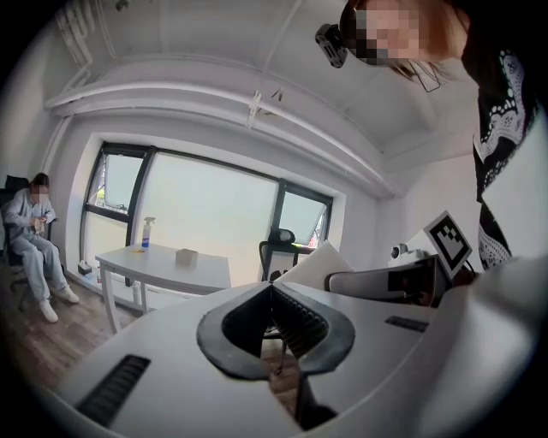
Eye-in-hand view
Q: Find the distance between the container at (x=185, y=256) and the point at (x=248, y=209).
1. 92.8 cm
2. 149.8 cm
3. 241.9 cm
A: 1
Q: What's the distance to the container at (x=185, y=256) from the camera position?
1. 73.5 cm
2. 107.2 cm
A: 1
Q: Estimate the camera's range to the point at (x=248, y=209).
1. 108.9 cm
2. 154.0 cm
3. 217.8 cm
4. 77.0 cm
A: 2
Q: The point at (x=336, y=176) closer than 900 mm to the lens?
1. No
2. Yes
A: 1
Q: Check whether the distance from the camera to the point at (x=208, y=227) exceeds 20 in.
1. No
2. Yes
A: 2
